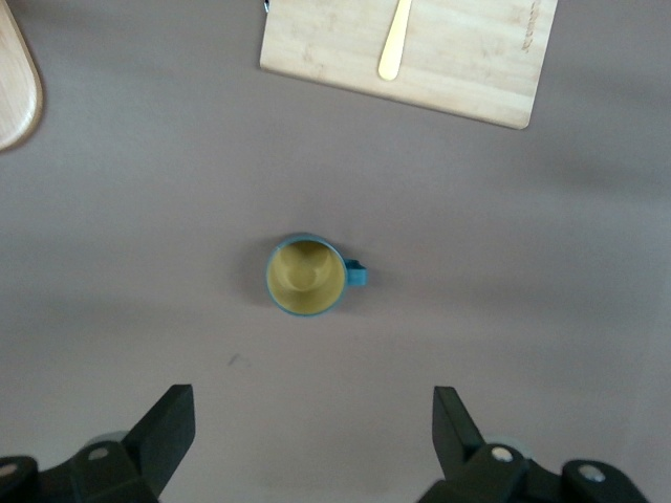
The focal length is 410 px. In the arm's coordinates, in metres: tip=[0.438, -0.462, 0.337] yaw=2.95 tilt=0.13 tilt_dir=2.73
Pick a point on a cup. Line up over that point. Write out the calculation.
Cup: pixel (308, 275)
Spot straight below the gripper: (296, 275)
Offset right in the image ≈ 0.014 m
Offset up in the image ≈ 0.000 m
Image right, in the arm's axes = (cos(yaw), sin(yaw)) = (cos(2.95), sin(2.95)) = (-0.982, 0.190)
Image up, in the arm's axes = (-sin(yaw), cos(yaw)) = (-0.190, -0.982)
Move = offset right · image right + offset up · image up = 0.014 · (-0.982, 0.190) + 0.000 · (-0.190, -0.982) = (-0.014, 0.003) m
New position = tip + move = (0.438, -0.462) + (-0.014, 0.003) = (0.424, -0.459) m
Length of the move = √((-0.014)² + 0.003²) = 0.014 m
Lined up already (within 0.02 m)? 0.014 < 0.02, so yes
